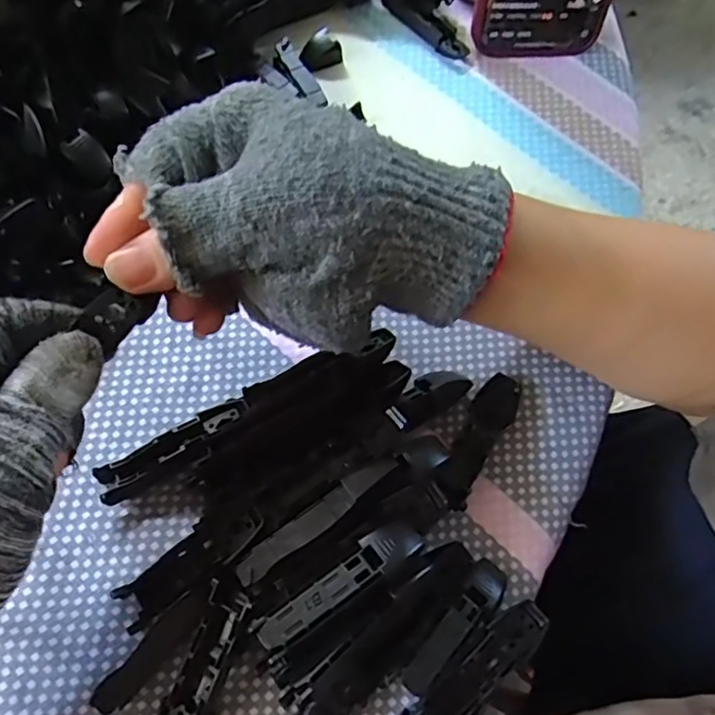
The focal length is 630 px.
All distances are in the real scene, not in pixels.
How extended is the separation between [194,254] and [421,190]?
0.075m

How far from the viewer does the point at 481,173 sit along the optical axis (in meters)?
0.221

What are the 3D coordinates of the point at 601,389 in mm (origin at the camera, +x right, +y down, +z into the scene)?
(114, 16, 301)

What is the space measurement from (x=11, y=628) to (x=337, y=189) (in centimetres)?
20.4

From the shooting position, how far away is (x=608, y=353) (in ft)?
0.894

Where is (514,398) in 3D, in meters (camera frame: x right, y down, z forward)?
(0.071, 0.019, 0.290)

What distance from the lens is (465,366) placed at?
300mm

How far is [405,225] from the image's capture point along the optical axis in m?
0.205

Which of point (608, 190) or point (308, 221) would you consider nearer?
point (308, 221)

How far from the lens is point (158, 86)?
1.023 ft

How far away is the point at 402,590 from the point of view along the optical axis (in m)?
0.224

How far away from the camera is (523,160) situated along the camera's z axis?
1.175 ft

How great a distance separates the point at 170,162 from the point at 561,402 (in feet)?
0.657

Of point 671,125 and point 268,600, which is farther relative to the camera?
point 671,125

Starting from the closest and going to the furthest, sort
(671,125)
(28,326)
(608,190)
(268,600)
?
(28,326)
(268,600)
(608,190)
(671,125)

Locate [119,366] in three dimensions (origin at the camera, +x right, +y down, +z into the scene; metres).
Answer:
(-0.110, 0.004, 0.284)

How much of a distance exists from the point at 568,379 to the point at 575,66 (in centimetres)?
20.9

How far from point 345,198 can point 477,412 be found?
0.443 ft

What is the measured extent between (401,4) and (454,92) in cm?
6.6

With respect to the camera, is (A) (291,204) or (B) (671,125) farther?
(B) (671,125)

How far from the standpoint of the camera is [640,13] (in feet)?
5.722

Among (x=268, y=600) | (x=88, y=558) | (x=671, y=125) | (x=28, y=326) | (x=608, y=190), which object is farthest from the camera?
(x=671, y=125)

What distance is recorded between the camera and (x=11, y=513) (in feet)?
0.513
